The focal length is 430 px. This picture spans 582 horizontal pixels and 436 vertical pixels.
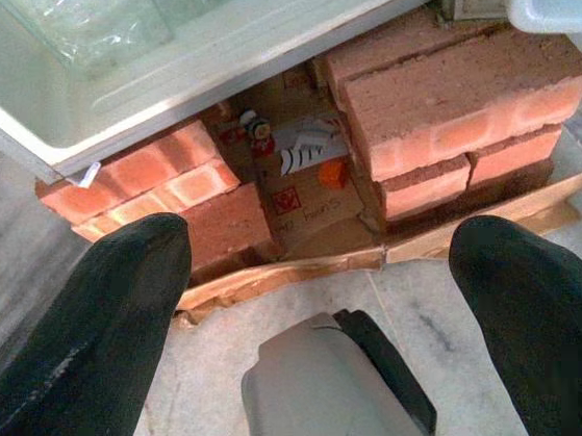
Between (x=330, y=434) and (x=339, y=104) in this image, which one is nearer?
(x=330, y=434)

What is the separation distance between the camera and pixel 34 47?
0.41 m

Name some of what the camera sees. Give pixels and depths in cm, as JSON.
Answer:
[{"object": "red bricks", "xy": [451, 96], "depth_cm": 37.1}]

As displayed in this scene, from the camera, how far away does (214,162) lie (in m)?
0.50

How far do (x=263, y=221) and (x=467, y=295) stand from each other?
0.43 meters

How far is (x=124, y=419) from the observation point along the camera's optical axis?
0.237 feet

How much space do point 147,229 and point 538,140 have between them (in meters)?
0.43

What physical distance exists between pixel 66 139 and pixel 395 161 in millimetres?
307

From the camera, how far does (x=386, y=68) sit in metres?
0.41

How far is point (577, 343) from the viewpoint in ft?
0.20

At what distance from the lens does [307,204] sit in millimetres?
580

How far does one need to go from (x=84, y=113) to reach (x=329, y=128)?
337 mm

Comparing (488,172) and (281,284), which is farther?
(281,284)

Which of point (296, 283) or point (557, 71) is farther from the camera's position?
point (296, 283)

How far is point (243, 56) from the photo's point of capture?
39.2 cm

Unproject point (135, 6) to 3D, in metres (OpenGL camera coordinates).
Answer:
(-0.149, 0.203, -0.406)

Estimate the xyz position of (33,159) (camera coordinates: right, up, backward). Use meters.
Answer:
(-0.236, 0.054, -0.392)

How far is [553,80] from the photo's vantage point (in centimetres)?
35.5
